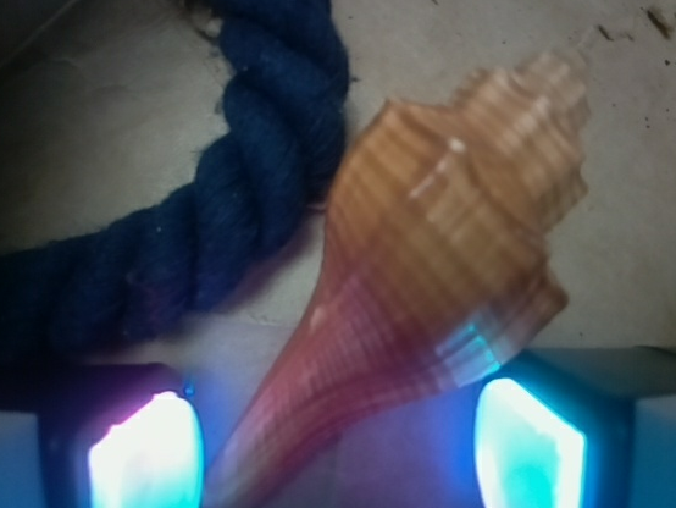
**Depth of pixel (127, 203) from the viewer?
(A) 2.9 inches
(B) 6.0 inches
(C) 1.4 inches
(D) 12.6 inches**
(A) 2.9 inches

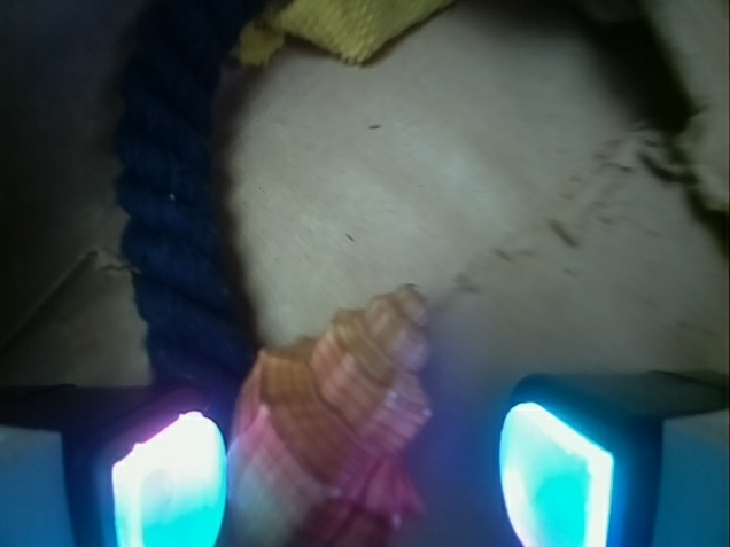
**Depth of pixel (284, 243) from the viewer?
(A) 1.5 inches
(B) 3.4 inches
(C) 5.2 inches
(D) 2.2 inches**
(B) 3.4 inches

